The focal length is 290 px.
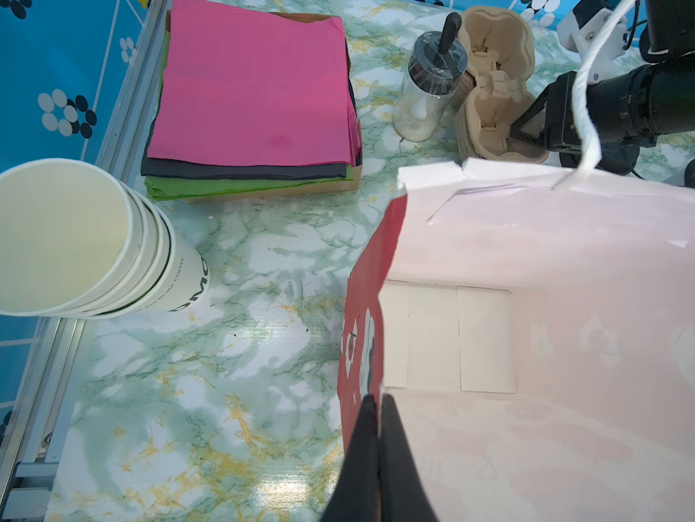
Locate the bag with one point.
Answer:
(528, 244)

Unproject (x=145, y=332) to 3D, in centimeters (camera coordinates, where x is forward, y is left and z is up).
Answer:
(32.8, 20.5, -6.7)

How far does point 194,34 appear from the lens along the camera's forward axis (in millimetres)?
337

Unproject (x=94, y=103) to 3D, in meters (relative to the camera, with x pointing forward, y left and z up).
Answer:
(0.395, 0.321, 0.189)

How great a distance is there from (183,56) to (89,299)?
27.9cm

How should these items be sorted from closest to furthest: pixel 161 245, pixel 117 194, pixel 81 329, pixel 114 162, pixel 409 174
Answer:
pixel 409 174 → pixel 117 194 → pixel 161 245 → pixel 81 329 → pixel 114 162

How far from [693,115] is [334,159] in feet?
1.010

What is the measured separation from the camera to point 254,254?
0.352 metres

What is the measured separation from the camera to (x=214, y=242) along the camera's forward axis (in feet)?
1.154

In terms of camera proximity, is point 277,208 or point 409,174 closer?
point 409,174

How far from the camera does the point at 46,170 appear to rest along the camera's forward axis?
0.616ft

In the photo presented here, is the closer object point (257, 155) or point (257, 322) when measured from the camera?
point (257, 155)

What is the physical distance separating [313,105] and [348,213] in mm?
126

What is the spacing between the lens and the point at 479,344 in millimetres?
319

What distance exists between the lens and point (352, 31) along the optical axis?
43.3cm

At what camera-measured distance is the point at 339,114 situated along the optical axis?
1.130ft

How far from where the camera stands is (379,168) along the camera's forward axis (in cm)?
38.6

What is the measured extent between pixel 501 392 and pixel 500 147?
0.281 meters
